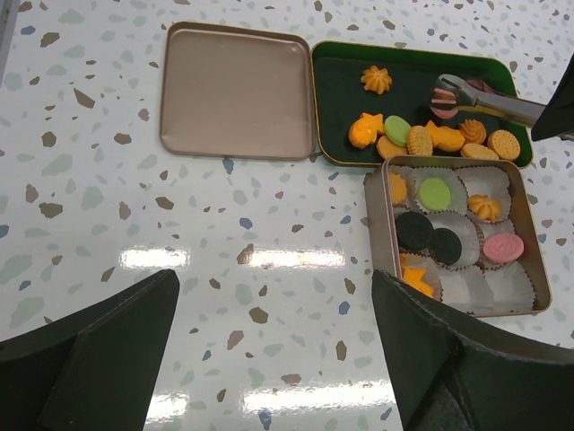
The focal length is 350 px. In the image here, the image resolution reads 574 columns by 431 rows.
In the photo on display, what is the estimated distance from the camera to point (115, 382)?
0.094 metres

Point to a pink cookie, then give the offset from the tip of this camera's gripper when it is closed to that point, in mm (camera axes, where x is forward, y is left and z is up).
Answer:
(444, 112), offset (305, -206, 162)

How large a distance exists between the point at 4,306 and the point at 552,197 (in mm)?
682

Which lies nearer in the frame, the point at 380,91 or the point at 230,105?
the point at 230,105

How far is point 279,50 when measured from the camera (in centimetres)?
47.6

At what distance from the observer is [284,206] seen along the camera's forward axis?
414 mm

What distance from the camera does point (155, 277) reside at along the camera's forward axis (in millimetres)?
130

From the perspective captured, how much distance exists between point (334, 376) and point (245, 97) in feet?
1.138

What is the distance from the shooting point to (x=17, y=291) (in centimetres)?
33.5

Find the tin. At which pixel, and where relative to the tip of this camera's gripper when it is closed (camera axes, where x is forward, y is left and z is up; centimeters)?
(534,260), offset (25.9, -29.2, -2.5)

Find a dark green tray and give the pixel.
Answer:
[341,85]

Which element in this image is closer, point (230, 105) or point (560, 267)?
point (230, 105)

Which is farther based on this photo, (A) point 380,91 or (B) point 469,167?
(A) point 380,91

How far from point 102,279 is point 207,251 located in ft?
0.353

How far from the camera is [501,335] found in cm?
7.9

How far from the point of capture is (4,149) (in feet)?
1.210

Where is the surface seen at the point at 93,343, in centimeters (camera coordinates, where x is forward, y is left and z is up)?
(8.3, 4.8, -3.0)

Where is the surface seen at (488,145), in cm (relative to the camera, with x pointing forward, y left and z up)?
(49.2, -27.8, 10.3)

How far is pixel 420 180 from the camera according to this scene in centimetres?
44.7

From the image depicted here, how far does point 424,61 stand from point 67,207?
1.667 ft
